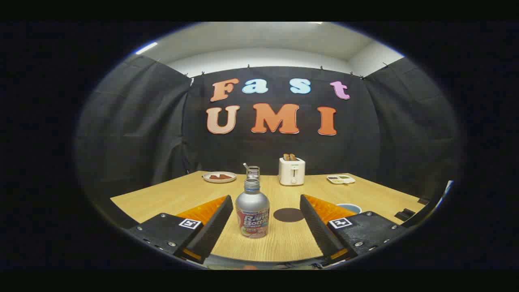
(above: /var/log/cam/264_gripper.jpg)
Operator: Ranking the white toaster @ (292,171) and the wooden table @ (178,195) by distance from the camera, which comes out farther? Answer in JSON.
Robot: {"result": "white toaster"}
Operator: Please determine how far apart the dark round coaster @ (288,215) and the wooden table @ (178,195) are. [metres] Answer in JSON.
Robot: {"result_m": 0.453}
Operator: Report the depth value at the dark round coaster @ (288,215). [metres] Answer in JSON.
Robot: {"result_m": 0.352}
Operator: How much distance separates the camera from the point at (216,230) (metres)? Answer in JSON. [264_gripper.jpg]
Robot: {"result_m": 0.089}
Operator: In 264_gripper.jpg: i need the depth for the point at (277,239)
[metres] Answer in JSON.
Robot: {"result_m": 0.235}
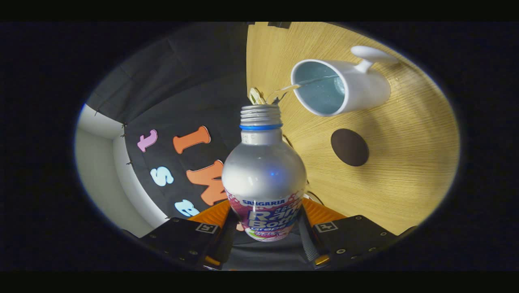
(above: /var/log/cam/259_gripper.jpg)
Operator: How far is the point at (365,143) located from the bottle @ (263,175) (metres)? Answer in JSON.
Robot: {"result_m": 0.147}
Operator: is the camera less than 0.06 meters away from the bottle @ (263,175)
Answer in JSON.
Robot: {"result": false}
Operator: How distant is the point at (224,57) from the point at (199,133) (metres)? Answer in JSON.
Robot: {"result_m": 0.508}
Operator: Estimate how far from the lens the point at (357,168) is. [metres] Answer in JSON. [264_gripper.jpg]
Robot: {"result_m": 0.802}
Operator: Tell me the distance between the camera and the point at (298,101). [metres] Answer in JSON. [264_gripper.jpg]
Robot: {"result_m": 0.843}
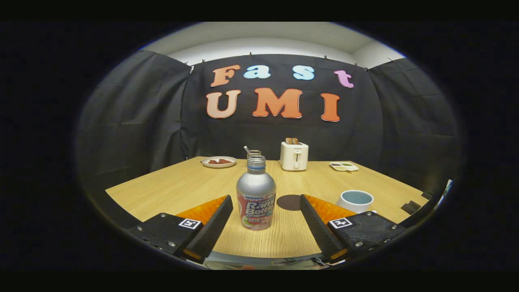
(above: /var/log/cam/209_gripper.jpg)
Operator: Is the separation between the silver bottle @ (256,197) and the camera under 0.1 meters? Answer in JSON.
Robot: {"result": false}
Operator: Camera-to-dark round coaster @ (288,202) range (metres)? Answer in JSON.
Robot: {"result_m": 0.322}
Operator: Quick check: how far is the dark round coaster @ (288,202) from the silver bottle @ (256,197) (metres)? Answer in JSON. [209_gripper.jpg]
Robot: {"result_m": 0.173}
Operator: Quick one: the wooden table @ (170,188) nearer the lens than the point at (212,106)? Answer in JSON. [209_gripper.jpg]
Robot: {"result": true}
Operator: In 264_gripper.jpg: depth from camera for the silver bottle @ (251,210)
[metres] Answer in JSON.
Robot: {"result_m": 0.218}
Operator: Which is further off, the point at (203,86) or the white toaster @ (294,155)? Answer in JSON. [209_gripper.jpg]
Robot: {"result": "point at (203,86)"}
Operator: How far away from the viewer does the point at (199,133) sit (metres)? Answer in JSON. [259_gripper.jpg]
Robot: {"result_m": 0.670}
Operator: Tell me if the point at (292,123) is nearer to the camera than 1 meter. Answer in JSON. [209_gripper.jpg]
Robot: {"result": true}
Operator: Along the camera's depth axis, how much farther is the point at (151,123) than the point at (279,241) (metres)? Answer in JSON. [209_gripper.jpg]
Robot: {"result_m": 0.505}
